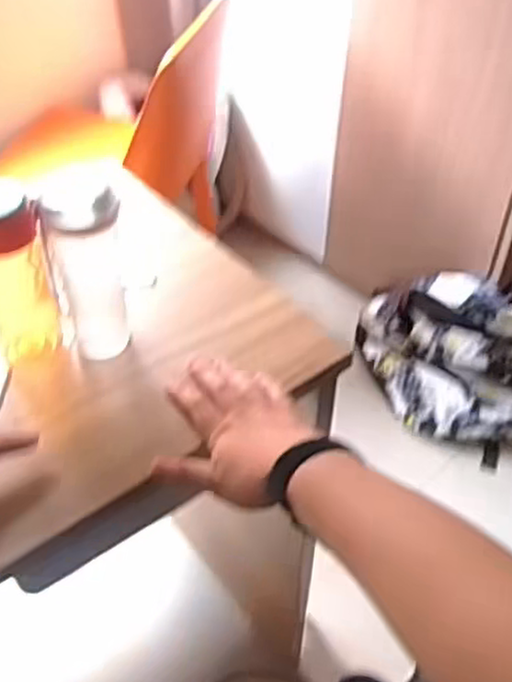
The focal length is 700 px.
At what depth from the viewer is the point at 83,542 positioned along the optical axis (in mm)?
638

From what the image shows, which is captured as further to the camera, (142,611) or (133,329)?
(142,611)

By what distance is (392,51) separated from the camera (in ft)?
4.71

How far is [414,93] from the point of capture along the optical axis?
1457 millimetres

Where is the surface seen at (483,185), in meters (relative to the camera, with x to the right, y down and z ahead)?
(0.434, -0.313, 1.450)

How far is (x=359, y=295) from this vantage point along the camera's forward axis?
186.2cm

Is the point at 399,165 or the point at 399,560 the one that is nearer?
the point at 399,560

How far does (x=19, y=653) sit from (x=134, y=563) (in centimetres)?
29.1

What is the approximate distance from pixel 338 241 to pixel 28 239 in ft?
4.19

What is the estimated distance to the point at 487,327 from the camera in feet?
4.85

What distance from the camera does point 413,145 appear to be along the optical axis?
1.52 meters

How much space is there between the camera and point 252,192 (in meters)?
2.05

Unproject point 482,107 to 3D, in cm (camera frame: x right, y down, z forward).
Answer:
(41.4, -44.4, 136.9)

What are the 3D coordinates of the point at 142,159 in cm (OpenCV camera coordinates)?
(-21.5, -34.3, 127.6)

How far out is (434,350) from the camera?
1608 mm

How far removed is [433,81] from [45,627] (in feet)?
4.30

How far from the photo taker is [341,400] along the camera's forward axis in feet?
5.97

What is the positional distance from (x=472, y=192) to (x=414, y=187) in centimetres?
14.2

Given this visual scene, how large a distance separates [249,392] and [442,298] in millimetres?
897

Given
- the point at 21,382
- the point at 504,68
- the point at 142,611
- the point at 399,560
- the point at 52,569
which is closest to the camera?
the point at 399,560

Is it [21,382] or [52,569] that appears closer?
[52,569]

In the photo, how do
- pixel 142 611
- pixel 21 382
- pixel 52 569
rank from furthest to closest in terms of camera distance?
1. pixel 142 611
2. pixel 21 382
3. pixel 52 569

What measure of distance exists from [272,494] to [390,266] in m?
1.25
